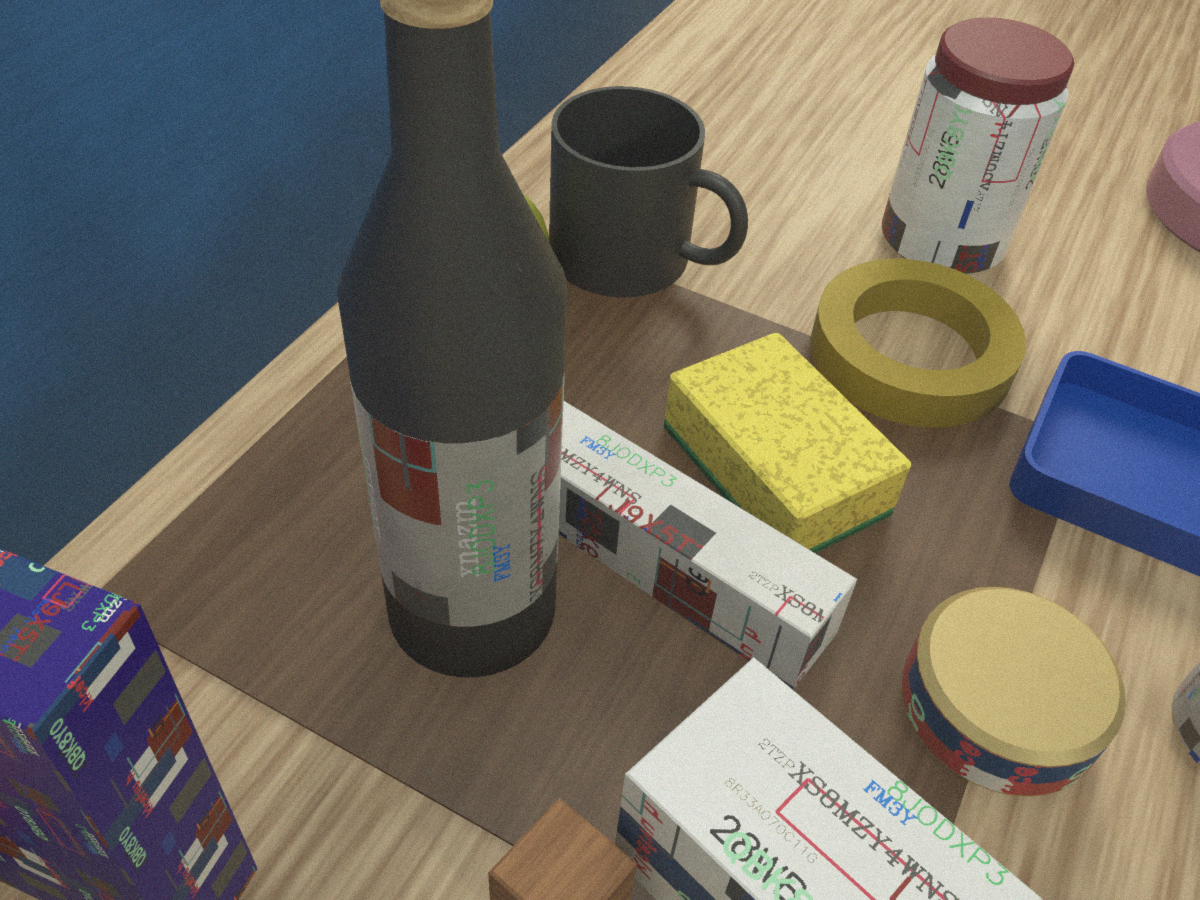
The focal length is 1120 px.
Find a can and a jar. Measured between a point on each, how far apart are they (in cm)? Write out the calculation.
Can: pixel (1012, 691), depth: about 45.2 cm
Jar: pixel (976, 142), depth: about 62.1 cm
Difference across the image: about 27.2 cm
Depth difference = 62.1 - 45.2 = 16.9 cm
Total distance = sqrt(difference across the image^2 + depth difference^2) = sqrt(27.2^2 + 16.9^2) = 32.0 cm
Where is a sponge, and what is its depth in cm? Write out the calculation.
Pixel: (784, 443)
Edge pixels: (697, 363), (865, 527)
Size in pixels = sqrt((865 - 697)^2 + (527 - 363)^2) = 235 px
Physical size: about 11.6 cm
Depth = focal length * physical size / size in pixels = 1120 * 11.6 / 235 = 55.3 cm
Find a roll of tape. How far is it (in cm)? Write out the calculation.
Pixel: (900, 382)
Edge pixels: (815, 317), (1018, 368)
Size in pixels = sqrt((1018 - 815)^2 + (368 - 317)^2) = 209 px
Physical size: about 11.1 cm
Depth = focal length * physical size / size in pixels = 1120 * 11.1 / 209 = 59.5 cm
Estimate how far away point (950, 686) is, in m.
0.452
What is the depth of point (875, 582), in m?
0.529
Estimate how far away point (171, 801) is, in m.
0.344
